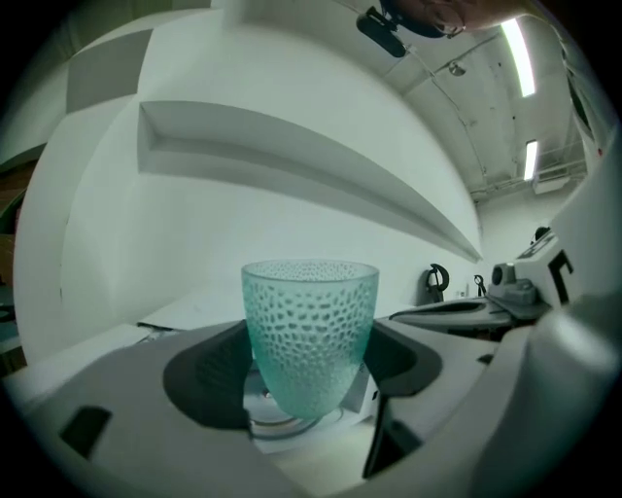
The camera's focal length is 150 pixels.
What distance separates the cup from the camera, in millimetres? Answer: Close to 49 mm.
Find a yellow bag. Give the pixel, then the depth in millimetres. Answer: I can't find the yellow bag in this picture.
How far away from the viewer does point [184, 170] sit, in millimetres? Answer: It's about 336 mm away.
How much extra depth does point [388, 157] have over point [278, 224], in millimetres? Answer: 71 mm more distance.
